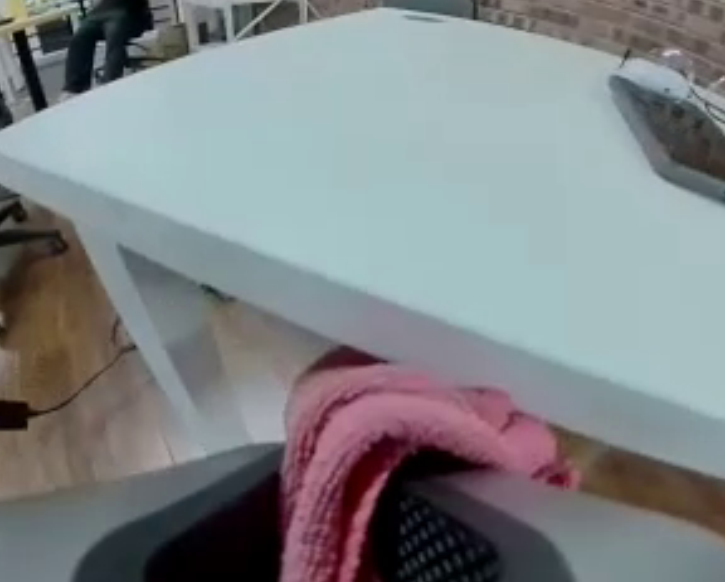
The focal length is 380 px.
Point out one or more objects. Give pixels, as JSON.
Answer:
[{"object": "desk", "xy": [529, 233]}, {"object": "pink cloth", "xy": [376, 454]}]

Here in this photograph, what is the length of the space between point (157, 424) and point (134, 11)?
3.091 meters

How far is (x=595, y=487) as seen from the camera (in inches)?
29.25

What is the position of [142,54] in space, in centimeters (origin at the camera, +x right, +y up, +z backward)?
(-193.8, 207.7, -267.6)

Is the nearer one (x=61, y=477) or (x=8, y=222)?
(x=61, y=477)

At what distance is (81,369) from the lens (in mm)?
805

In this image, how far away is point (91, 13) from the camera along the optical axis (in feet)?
6.485

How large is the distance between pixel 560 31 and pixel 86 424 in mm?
1943

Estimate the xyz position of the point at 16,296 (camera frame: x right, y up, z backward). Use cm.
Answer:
(-106.8, -3.7, -92.2)

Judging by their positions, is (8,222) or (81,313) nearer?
(81,313)

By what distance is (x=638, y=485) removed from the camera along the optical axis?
744 millimetres

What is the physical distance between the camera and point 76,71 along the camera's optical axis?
6.523 ft

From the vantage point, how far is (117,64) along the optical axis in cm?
211.5

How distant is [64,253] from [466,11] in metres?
1.767

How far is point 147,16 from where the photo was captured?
232.3cm

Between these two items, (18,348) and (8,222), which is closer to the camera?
(18,348)

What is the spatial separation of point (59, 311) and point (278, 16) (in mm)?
2576

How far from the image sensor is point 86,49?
6.511ft
